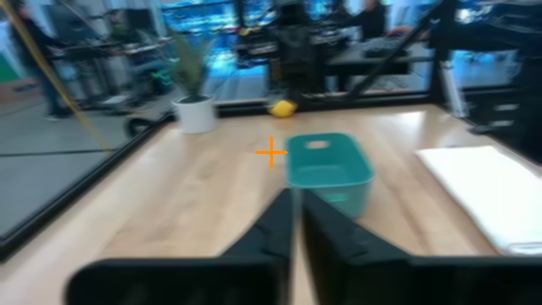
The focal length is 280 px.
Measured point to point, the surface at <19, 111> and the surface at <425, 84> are 597.9 centimeters apart.
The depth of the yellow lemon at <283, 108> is 69.7 centimeters.
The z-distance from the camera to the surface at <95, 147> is 285.4 centimeters.
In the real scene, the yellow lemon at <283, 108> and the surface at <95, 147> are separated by 287.0 centimeters, point to point.
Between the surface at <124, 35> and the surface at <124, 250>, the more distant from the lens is the surface at <124, 35>.
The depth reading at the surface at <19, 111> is 451.8 centimeters.
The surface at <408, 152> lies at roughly 48.2 centimeters from the camera.
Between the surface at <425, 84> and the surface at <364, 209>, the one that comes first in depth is the surface at <364, 209>.
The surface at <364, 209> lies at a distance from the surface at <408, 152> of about 20.3 centimeters.
